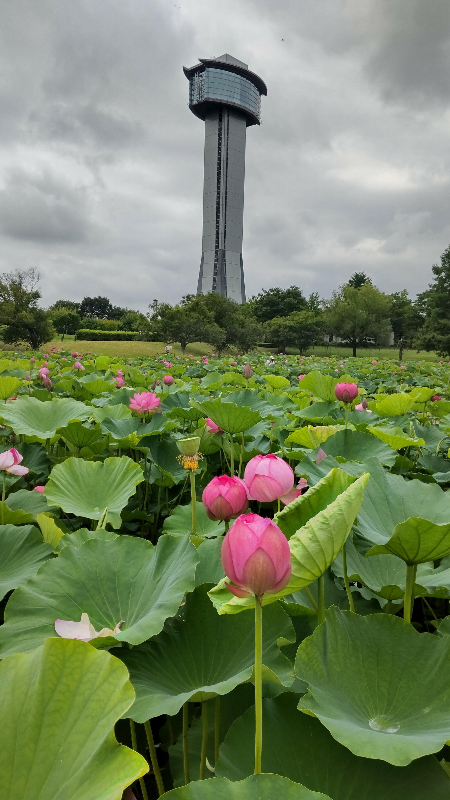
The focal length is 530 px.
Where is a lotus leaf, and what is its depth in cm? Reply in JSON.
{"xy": [94, 486], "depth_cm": 185.2}
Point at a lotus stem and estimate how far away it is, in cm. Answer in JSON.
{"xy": [258, 685], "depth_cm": 76.8}
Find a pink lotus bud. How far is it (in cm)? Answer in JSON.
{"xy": [255, 557], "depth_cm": 77.8}
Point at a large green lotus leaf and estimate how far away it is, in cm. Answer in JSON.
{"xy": [204, 656], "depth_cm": 105.8}
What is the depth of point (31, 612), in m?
1.083
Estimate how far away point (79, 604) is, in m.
1.125
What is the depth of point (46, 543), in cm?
141.4
